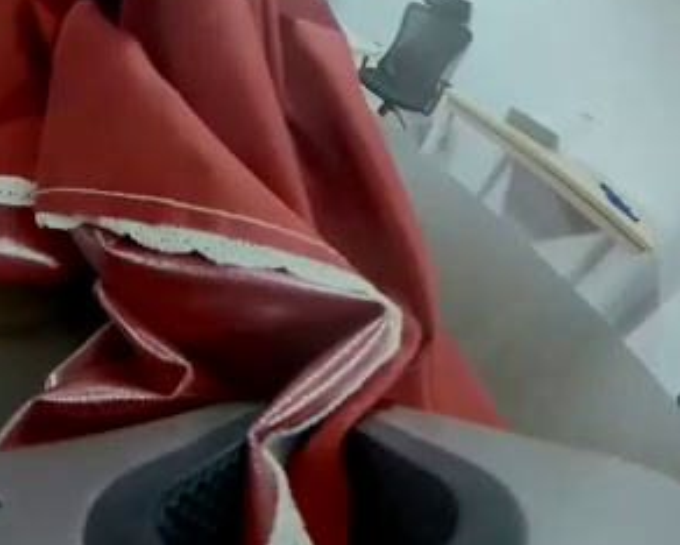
- Depth to the spot at pixel (406, 89), please.
a. 1.6 feet
b. 15.0 feet
c. 7.1 feet
d. 3.4 feet
- c
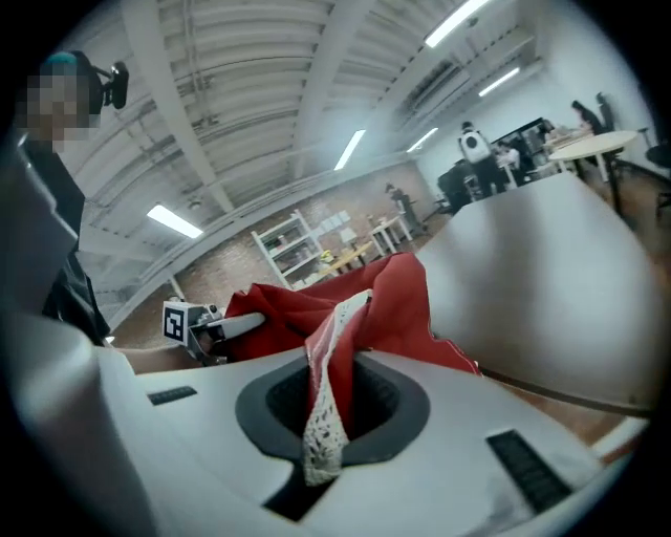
- Depth to the spot at pixel (322, 133), please.
a. 5.7 feet
b. 8.4 feet
- b
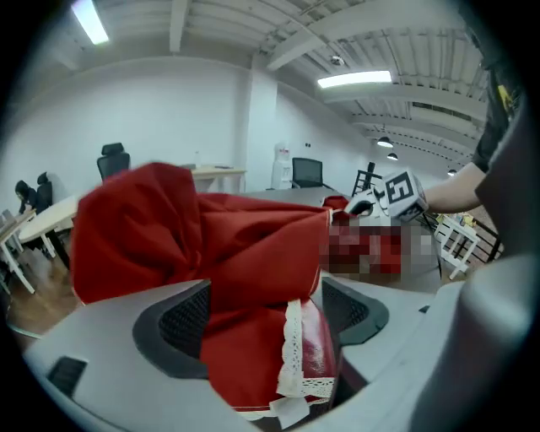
- Depth to the spot at pixel (233, 186), please.
a. 4.6 feet
b. 8.1 feet
c. 1.5 feet
d. 2.7 feet
- b
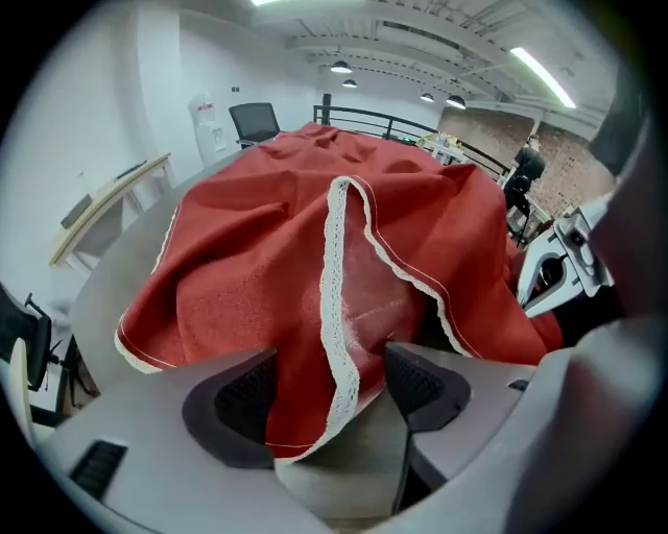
- Depth to the spot at pixel (215, 166), please.
a. 1.2 feet
b. 2.5 feet
- a
